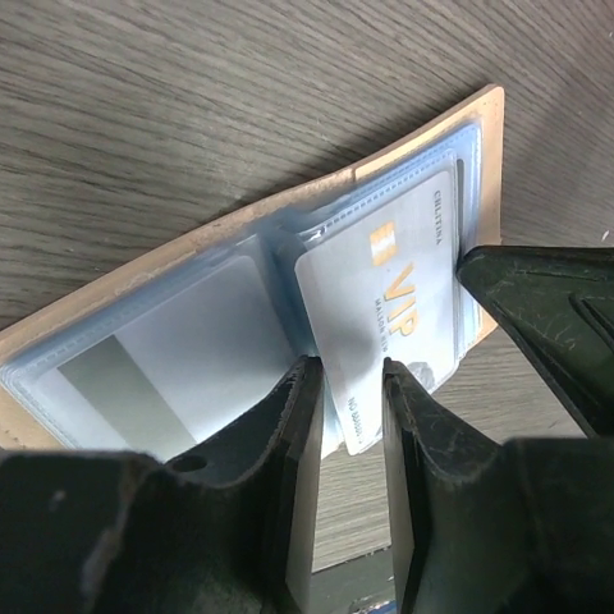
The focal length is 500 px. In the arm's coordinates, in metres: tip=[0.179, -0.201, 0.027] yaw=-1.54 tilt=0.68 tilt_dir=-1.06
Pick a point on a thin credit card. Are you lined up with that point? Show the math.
Thin credit card: at (376, 284)
Going straight down, the gripper lands at: (344, 365)
Gap right in the picture ≈ 0.011 m
Gap up in the picture ≈ 0.025 m
Picture right, in the arm's axes = (cos(yaw), sin(yaw)) = (cos(-1.54), sin(-1.54)) = (0.031, -1.000)
Picture up, in the arm's axes = (-sin(yaw), cos(yaw)) = (1.000, 0.031)
Move = gap right × picture right + gap up × picture up = 0.011 × (0.031, -1.000) + 0.025 × (1.000, 0.031) = (0.025, -0.010) m
Target = tip + move = (0.179, -0.201) + (0.025, -0.010) = (0.204, -0.211) m
Length of the move = √(0.025² + (-0.010)²) = 0.027 m
Lined up (within 0.02 m)? 0.027 ≥ 0.02, so no
